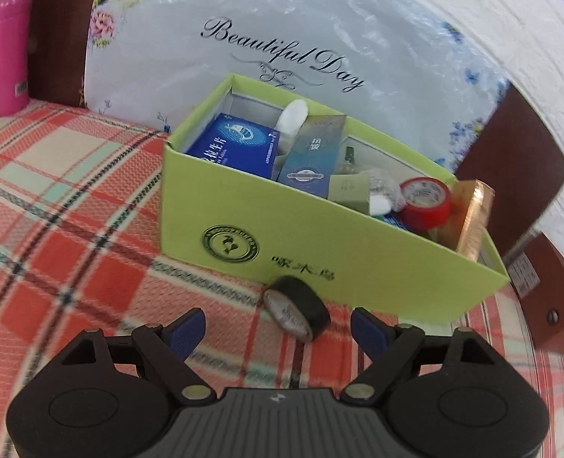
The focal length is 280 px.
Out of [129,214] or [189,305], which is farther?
[129,214]

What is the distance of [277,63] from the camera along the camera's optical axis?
0.245 meters

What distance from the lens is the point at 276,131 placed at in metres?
0.228

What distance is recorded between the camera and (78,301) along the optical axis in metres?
0.134

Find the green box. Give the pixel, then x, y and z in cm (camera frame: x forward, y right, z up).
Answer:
(318,249), at (16.4, 2.2, -1.2)

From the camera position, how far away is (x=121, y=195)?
0.200 meters

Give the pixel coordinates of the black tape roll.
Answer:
(298,312)

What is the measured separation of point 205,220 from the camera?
0.154 meters

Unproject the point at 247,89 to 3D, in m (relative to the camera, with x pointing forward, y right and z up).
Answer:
(0.244, -0.033, 0.136)

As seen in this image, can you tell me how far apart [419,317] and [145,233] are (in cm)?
24.1

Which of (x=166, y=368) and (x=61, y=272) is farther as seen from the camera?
(x=61, y=272)

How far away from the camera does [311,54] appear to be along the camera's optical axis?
9.20 inches

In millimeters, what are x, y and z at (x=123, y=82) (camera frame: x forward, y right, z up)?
(261, -189, 180)

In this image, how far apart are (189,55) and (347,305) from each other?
0.952 ft

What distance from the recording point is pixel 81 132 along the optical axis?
0.779 ft

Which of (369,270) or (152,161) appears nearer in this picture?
(369,270)

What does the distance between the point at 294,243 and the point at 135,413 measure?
128 mm

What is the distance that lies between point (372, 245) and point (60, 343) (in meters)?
0.195

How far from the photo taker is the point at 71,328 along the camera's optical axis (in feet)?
0.400
